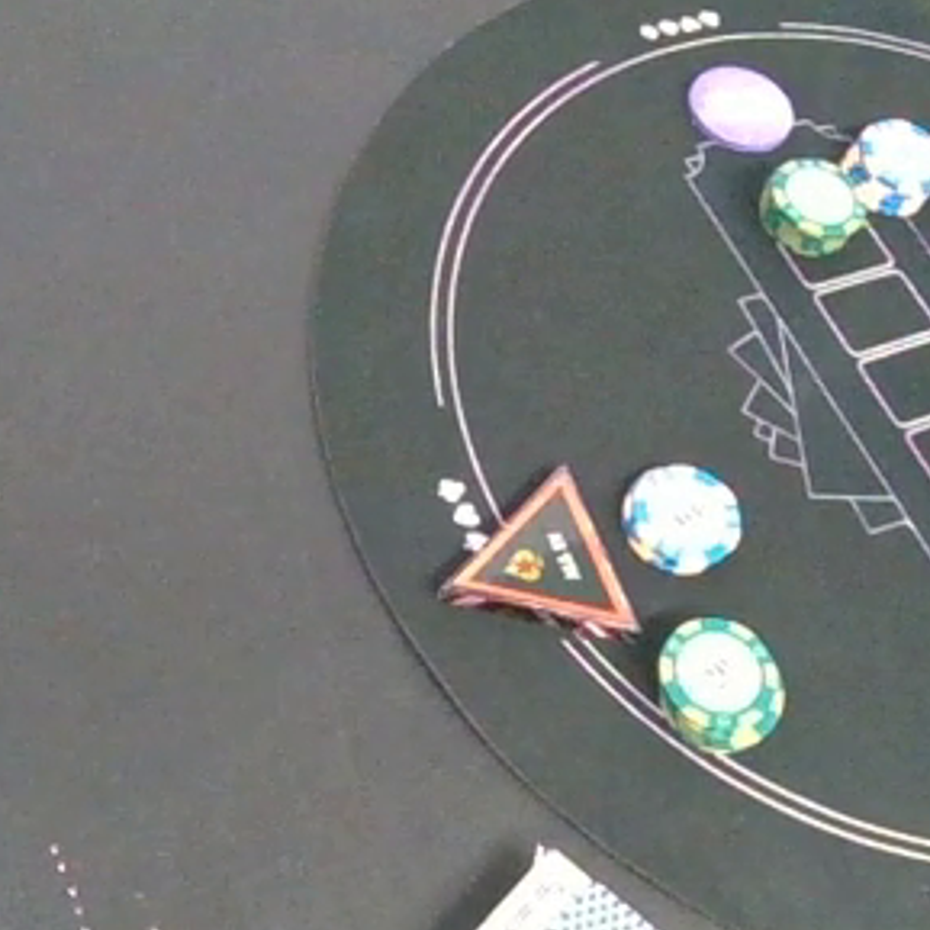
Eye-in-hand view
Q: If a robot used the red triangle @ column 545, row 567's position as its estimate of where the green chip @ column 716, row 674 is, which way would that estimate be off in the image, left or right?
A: left
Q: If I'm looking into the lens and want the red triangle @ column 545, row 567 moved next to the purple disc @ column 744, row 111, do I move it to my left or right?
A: left
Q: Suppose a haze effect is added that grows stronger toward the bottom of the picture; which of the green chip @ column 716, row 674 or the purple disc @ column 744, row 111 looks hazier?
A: the green chip
